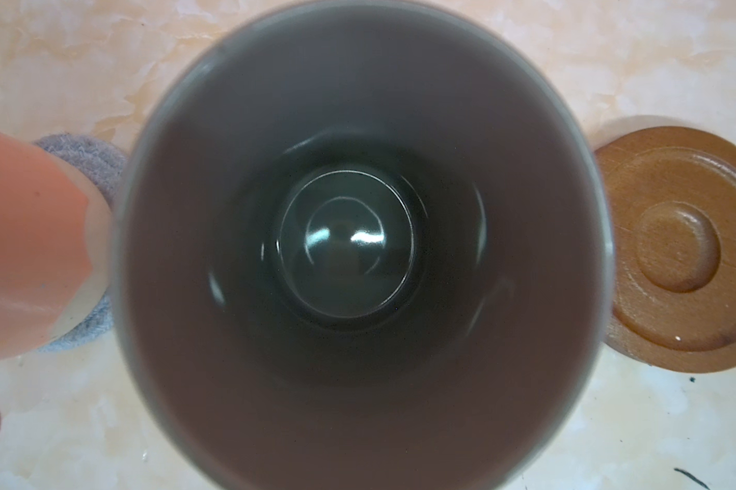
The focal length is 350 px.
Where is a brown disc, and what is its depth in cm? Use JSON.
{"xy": [698, 251], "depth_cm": 16.8}
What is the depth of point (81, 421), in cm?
17.4
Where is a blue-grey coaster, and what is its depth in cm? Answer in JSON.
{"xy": [83, 154], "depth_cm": 18.4}
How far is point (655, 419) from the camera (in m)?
0.164
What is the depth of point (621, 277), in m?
0.166
